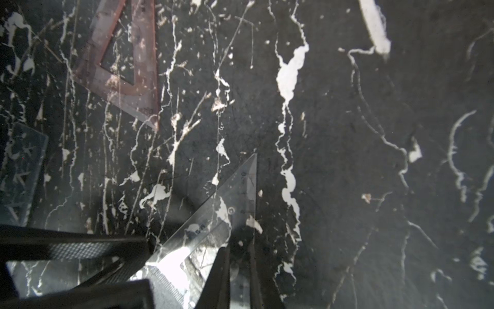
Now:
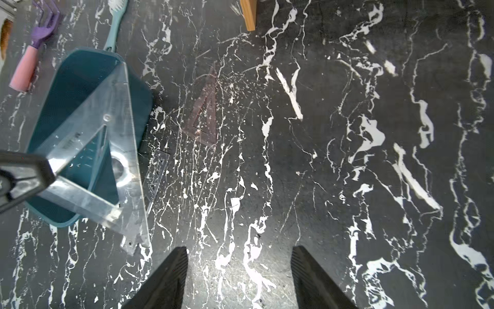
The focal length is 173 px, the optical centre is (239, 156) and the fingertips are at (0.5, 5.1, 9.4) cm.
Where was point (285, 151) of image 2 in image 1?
[338, 139]
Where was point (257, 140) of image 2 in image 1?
[264, 109]
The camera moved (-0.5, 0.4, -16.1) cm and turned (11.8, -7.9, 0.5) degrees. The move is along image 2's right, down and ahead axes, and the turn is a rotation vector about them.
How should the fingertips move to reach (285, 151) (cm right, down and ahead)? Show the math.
Match in image 1: (338, 139)
Lens distortion: small
Corrected for the turn = (338, 139) rotated by (-11.8, 7.9, -0.5) degrees = (373, 174)
Shift in x = 373 - 285 = 88 px
Pixels from centre = 373 - 239 = 134 px
Depth = (focal length * move right - pixels from centre * move ahead) / shift = (173 * (-0.5) - 134 * (-16.1)) / 88 = (-86.5 - (-2157.4)) / 88 = 2070.9 / 88 = 23.5 cm
Right of the camera = (x - centre x) * depth / focal length = (285 - 239) * 23.5 / 173 = 6.2 cm
Down from the camera = (y - centre y) * depth / focal length = (151 - 156) * 23.5 / 173 = -0.7 cm
From the fingertips = (right, down, depth) - fingertips = (6.2, -0.7, 23.5) - (0.5, 5.1, 9.4) = (5.7, -5.8, 14.1) cm
Between the fingers? no
